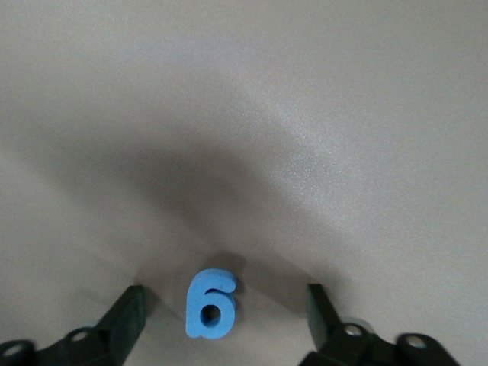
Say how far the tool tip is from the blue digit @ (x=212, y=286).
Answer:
29 mm.
